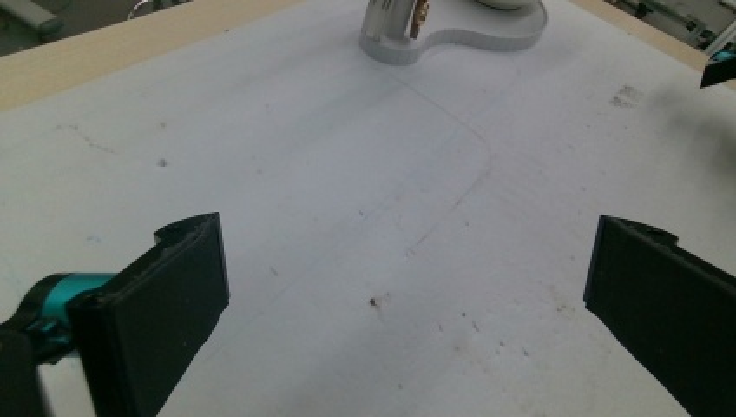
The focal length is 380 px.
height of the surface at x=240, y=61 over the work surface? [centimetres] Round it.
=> 0cm
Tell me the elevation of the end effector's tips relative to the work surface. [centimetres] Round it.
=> 10cm
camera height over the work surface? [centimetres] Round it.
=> 20cm
